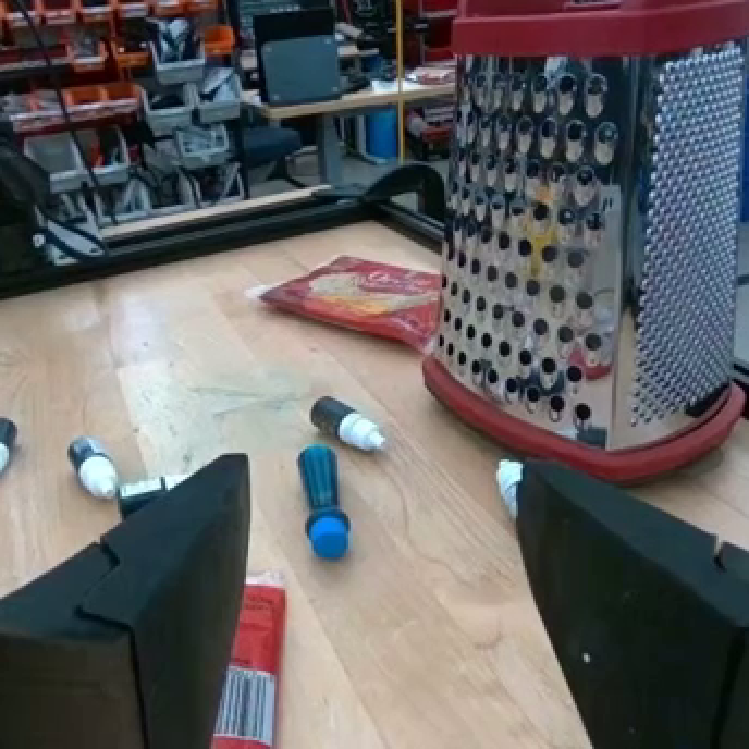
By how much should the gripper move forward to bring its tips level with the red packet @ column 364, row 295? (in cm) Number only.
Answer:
42.5
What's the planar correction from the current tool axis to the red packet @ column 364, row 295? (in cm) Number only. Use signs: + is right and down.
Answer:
(2.8, 8.7)
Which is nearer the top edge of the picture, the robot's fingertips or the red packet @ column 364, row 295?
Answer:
the red packet @ column 364, row 295
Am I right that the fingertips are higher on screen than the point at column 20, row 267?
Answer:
no
